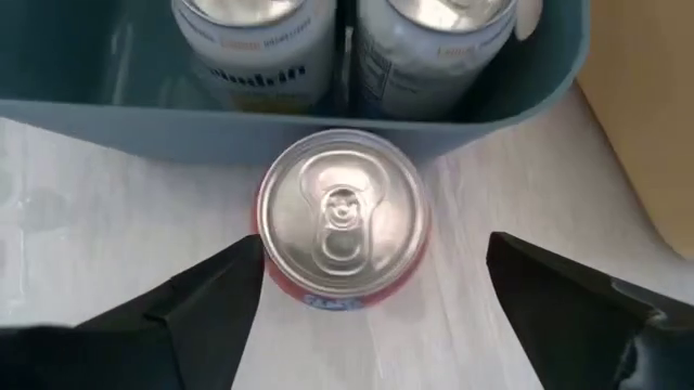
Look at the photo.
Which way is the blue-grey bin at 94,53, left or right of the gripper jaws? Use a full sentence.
In this image, the blue-grey bin at 94,53 sits on the gripper's left.

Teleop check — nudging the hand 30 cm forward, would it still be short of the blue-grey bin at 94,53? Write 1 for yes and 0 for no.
0

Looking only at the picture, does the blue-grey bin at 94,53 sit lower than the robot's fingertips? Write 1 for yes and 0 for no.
0.

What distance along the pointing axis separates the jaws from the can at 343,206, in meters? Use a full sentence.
The approach-axis offset between the TCP and the can at 343,206 is 0.014 m.

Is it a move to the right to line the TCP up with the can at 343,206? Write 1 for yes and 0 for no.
0

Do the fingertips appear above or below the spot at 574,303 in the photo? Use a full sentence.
In the photo, the fingertips are above the spot at 574,303.

